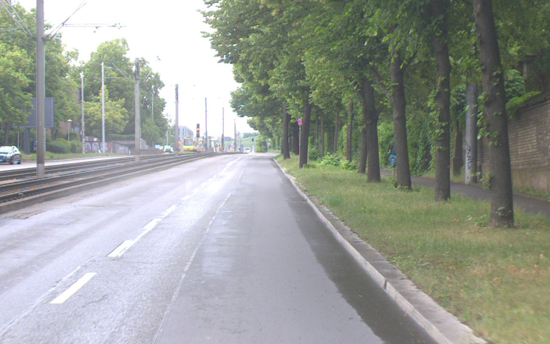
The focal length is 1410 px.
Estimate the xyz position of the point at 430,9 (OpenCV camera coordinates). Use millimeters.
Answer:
(3198, -3319, 29029)

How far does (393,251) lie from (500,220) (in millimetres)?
4622

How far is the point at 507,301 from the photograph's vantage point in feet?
38.7

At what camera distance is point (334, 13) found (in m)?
38.6

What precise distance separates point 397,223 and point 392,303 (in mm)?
9198

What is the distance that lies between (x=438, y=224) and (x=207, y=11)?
23.6 meters

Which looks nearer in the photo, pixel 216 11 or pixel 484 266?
pixel 484 266

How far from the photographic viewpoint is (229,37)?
145 ft

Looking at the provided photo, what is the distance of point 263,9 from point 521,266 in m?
28.6

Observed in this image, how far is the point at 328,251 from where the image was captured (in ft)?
65.0

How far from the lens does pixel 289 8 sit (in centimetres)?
3948

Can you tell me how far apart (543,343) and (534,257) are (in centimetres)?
657

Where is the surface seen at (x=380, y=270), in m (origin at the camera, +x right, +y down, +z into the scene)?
(1.23, 1.13, 16.38)

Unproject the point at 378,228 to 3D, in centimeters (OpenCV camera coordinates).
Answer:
(161, 88, 2212)

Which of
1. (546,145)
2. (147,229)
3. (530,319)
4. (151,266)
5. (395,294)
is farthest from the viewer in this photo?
(546,145)

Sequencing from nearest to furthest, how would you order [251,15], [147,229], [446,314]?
[446,314] → [147,229] → [251,15]

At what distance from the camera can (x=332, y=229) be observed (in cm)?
2492

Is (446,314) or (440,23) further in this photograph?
(440,23)

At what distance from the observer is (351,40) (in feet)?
126

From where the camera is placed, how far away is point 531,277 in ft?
45.4

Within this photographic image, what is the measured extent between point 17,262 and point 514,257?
597 cm

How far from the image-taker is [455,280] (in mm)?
13853

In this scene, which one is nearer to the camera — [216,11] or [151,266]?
[151,266]
